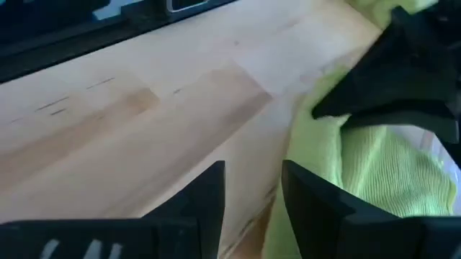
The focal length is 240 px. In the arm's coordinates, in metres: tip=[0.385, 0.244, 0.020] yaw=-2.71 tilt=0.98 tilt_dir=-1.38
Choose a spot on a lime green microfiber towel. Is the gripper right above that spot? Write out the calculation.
Lime green microfiber towel: at (362, 158)
Where the gripper would land: (235, 188)
Gap right in the image ≈ 0.090 m
Gap up in the image ≈ 0.028 m
Image right, in the arm's axes = (cos(yaw), sin(yaw)) = (cos(-2.71), sin(-2.71)) = (-0.908, -0.418)
Image up, in the arm's axes = (-sin(yaw), cos(yaw)) = (0.418, -0.908)
Move = gap right × image right + gap up × image up = 0.090 × (-0.908, -0.418) + 0.028 × (0.418, -0.908) = (-0.070, -0.063) m
New position = tip + move = (0.385, 0.244) + (-0.070, -0.063) = (0.315, 0.181) m
Distance to move = √((-0.070)² + (-0.063)²) = 0.094 m
Lined up (within 0.02 m)? 0.094 ≥ 0.02, so no
